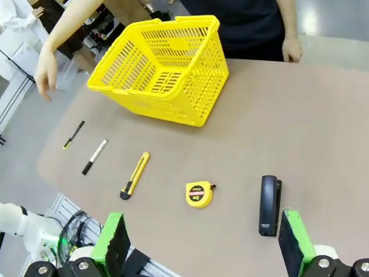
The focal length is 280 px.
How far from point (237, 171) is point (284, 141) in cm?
12.7

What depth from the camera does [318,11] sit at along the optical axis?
1965 millimetres

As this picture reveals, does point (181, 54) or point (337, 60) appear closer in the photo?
point (181, 54)

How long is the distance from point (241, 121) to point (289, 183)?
20.6 cm

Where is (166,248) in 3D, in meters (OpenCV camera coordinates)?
(-0.043, 0.253, 0.620)

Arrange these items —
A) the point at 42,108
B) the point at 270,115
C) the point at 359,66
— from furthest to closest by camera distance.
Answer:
the point at 42,108 > the point at 359,66 > the point at 270,115

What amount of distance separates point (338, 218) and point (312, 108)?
265mm

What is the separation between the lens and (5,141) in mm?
3335

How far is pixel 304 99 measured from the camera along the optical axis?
63.0 cm

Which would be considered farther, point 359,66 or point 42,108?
point 42,108

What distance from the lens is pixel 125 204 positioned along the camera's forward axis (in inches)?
29.30

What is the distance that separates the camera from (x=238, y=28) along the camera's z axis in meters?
0.877

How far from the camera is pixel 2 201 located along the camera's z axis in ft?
8.783

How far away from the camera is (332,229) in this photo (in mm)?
467

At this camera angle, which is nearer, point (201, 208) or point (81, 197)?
point (201, 208)

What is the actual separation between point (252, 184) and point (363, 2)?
2132 millimetres

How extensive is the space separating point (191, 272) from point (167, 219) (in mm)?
143

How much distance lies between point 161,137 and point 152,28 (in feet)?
1.061

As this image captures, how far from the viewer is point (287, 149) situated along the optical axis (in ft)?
1.951

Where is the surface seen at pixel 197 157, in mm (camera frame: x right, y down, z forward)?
(33, 46, 703)

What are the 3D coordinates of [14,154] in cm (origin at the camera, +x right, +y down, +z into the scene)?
(-203.4, 19.6, 299.2)

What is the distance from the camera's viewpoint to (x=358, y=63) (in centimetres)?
157.3

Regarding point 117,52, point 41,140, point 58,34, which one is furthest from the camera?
point 41,140
